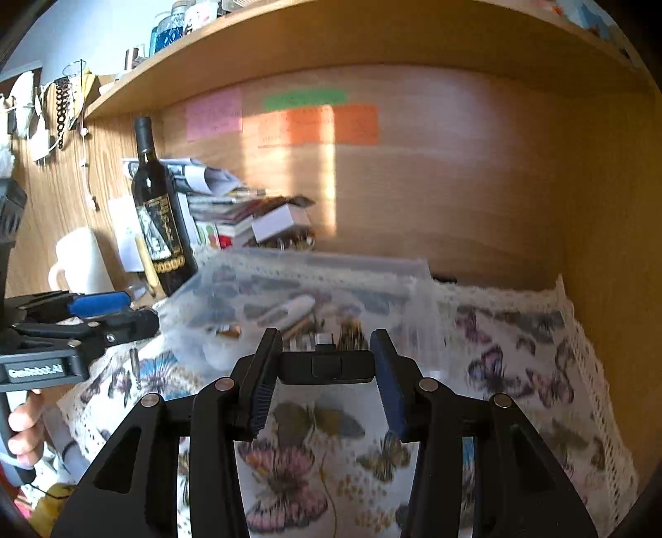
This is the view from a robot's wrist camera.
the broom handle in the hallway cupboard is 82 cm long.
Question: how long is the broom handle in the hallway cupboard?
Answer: 82 cm long

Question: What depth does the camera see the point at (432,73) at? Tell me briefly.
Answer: Looks like 239 mm.

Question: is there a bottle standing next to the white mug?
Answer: yes, there is

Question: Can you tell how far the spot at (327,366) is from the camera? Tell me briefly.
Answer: 106 mm from the camera.

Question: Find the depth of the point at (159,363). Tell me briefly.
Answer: I'd say 220 mm.

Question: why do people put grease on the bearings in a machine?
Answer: it cuts down friction and wear so the parts turn smoothly and last longer.

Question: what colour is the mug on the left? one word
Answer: white

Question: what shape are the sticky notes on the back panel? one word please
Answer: rectangular

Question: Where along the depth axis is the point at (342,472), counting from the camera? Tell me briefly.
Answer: The depth is 140 mm.

